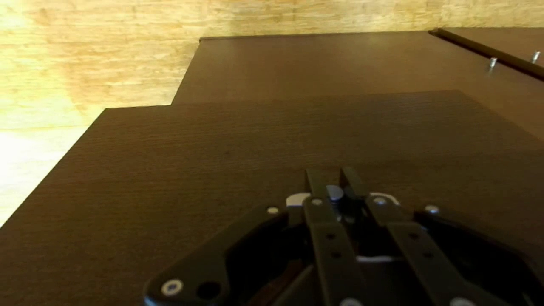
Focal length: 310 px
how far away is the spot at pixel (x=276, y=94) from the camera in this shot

557 mm.

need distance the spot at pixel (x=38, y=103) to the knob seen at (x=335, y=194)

1198 mm.

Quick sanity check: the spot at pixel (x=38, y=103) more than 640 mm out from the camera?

Yep.

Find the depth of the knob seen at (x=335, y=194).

143 mm.

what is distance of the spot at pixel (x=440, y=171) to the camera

200 mm.

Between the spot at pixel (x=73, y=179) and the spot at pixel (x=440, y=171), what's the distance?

238 mm.

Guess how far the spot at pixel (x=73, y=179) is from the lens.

203 mm.

